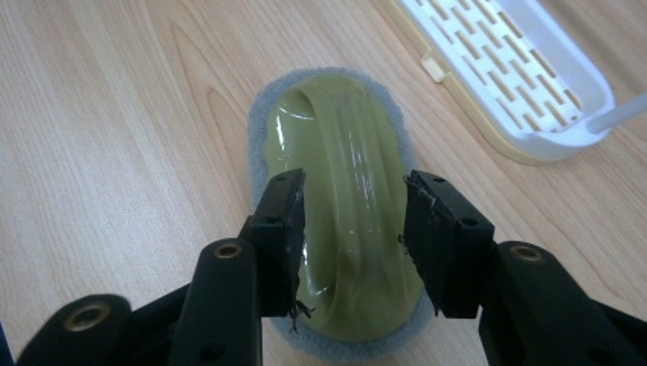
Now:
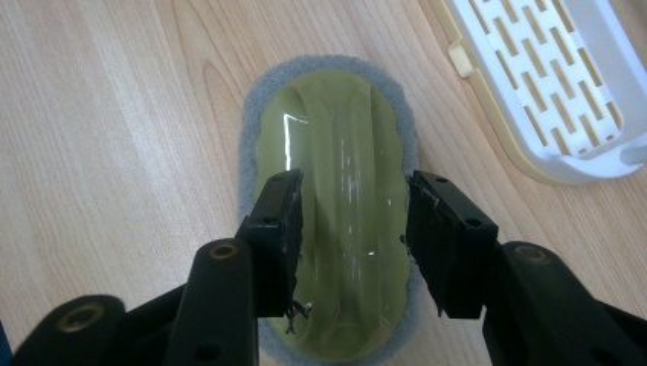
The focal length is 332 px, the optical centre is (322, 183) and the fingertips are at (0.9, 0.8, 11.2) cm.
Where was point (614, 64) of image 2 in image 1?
[561, 58]
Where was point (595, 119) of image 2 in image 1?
[558, 104]
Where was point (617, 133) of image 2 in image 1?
[579, 114]
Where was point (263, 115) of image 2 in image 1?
[268, 120]
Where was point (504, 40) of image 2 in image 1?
[467, 48]
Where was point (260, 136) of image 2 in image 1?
[266, 139]
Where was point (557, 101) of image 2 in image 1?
[522, 92]
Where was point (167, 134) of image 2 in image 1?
[176, 153]
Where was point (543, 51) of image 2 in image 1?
[502, 53]
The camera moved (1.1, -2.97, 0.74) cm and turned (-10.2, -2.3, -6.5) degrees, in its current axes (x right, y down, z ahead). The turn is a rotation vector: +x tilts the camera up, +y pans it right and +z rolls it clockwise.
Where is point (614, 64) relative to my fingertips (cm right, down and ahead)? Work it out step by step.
Same point in image 1: (561, 58)
Lens distortion: small
Corrected for the turn = (561, 58) rotated by (10.2, 2.3, 6.5) degrees = (621, 13)
Parallax in y = 13 - 64 = -51 px
Pixels from centre = 13 - 183 = -170 px
Depth = (focal length * move down - pixels from centre * move ahead) / parallax = (332 * (-2.97) - (-170) * 0.74) / (-51) = (-986.04 - (-125.8)) / (-51) = -860.24 / (-51) = 16.9 cm
Right of the camera = (x - centre x) * depth / focal length = (614 - 322) * 16.9 / 332 = 14.9 cm
Down from the camera = (y - centre y) * depth / focal length = (64 - 183) * 16.9 / 332 = -6.1 cm
From the fingertips = (right, down, depth) - fingertips = (14.9, -6.1, 16.9) - (0.9, 0.8, 11.2) = (14.0, -6.9, 5.7) cm
Between the fingers? no
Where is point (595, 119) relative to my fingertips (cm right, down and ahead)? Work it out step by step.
Same point in image 1: (558, 104)
Lens distortion: small
Corrected for the turn = (558, 104) rotated by (10.2, 2.3, 6.5) degrees = (604, 66)
Parallax in y = 66 - 119 = -53 px
Pixels from centre = 66 - 183 = -117 px
Depth = (focal length * move down - pixels from centre * move ahead) / parallax = (332 * (-2.97) - (-117) * 0.74) / (-53) = (-986.04 - (-86.58)) / (-53) = -899.46 / (-53) = 17.0 cm
Right of the camera ~ 14.2 cm
Down from the camera ~ -3.3 cm
From the fingertips = (right, down, depth) - fingertips = (14.2, -3.3, 17.0) - (0.9, 0.8, 11.2) = (13.3, -4.1, 5.8) cm
Between the fingers? no
